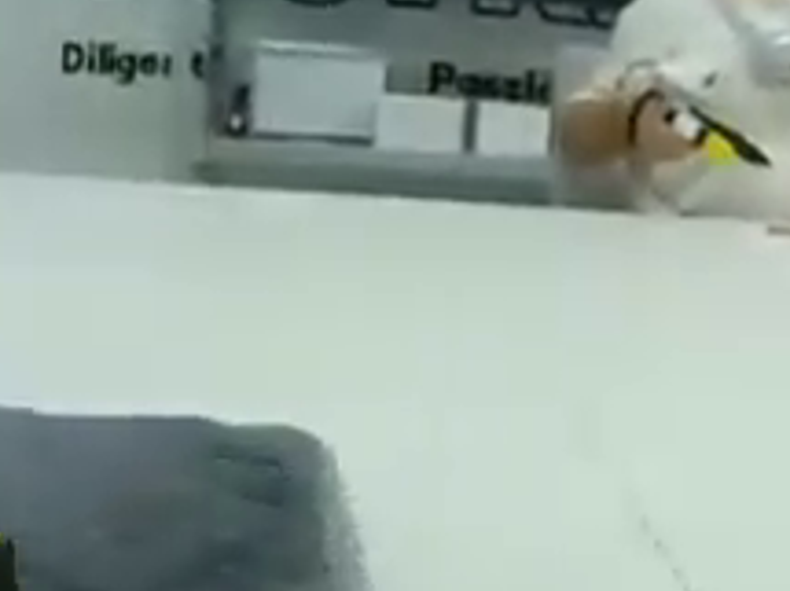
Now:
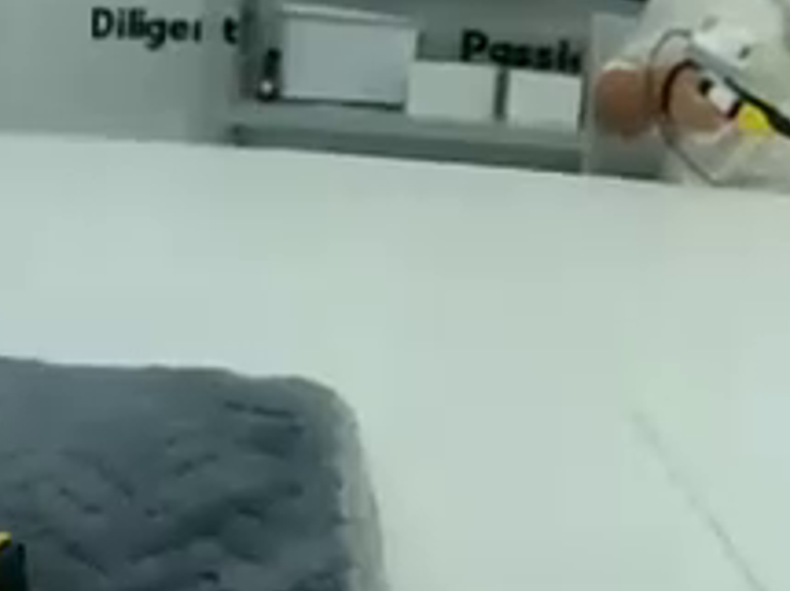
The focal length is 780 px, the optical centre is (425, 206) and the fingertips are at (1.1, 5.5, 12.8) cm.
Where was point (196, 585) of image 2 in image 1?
out of view
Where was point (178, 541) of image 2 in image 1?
[173, 587]
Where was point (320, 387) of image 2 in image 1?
[304, 435]
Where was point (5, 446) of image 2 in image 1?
out of view
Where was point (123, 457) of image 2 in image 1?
[114, 504]
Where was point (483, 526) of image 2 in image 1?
[463, 571]
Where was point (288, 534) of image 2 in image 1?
[279, 578]
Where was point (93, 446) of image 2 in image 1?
[85, 494]
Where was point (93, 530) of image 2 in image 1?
[89, 576]
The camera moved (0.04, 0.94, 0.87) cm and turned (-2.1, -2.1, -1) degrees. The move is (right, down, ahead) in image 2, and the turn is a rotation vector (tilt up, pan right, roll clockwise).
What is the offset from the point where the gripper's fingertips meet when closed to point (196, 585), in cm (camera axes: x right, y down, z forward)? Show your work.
In image 1: out of view, so can't triangulate
Estimated depth ≈ 15.6 cm
Right of the camera ≈ -5.2 cm
Down from the camera ≈ 8.6 cm
From the fingertips = (right, down, depth) − fingertips = (-5.2, 8.6, 15.6) − (1.1, 5.5, 12.8) = (-6.3, 3.1, 2.8) cm
Would closing now pinch that exact spot? no
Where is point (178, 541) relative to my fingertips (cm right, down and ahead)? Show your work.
In image 1: (173, 587)
Lens distortion: too large to triangulate
Estimated depth ≈ 17.1 cm
Right of the camera ≈ -6.0 cm
Down from the camera ≈ 8.2 cm
From the fingertips = (right, down, depth) − fingertips = (-6.0, 8.2, 17.1) − (1.1, 5.5, 12.8) = (-7.1, 2.7, 4.3) cm
Would closing now pinch that exact spot? no
